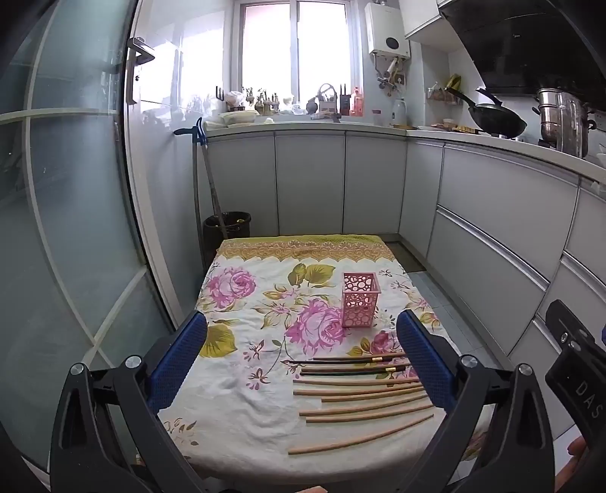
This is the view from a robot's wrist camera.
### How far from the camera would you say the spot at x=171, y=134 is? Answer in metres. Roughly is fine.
0.76

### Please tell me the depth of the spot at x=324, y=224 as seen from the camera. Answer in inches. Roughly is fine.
58

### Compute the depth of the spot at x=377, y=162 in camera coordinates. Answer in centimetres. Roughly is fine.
130

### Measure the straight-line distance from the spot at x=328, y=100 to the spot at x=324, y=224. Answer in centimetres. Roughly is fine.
102

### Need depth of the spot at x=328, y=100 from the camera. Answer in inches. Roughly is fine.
62

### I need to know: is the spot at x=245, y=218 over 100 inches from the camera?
nope

